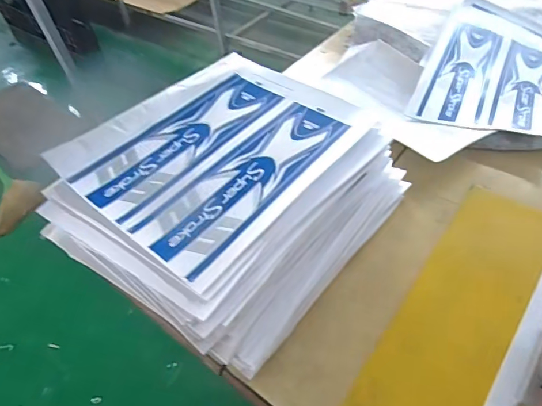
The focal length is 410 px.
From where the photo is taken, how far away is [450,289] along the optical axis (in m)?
0.462

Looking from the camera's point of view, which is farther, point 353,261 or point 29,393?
point 29,393

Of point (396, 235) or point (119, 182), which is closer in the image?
point (119, 182)

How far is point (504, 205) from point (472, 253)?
0.111 meters

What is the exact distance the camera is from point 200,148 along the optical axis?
50.3cm

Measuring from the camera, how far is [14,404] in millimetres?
1445

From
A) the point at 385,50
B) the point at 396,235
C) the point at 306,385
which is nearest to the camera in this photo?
the point at 306,385

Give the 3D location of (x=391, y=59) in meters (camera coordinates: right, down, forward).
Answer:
(0.224, -0.266, 0.749)

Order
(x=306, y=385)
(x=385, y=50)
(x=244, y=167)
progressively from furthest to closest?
(x=385, y=50) → (x=244, y=167) → (x=306, y=385)

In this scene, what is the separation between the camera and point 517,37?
747 mm

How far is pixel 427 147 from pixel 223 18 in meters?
2.258

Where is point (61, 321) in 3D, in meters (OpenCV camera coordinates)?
(-0.784, 0.444, 1.612)

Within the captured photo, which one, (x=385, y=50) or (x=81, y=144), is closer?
(x=81, y=144)

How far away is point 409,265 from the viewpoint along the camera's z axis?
48.9 cm

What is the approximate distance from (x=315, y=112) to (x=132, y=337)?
132.1 cm

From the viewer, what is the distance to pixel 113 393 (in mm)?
1461

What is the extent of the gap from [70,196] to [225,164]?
0.549 feet

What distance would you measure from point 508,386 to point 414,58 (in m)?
0.559

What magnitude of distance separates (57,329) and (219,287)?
4.863 feet

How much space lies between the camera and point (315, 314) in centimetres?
46.3

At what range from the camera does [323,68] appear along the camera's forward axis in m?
0.801

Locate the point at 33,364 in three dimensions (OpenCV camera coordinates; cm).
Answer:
(-84.4, 57.8, 153.7)

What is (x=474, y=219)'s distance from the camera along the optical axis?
533mm
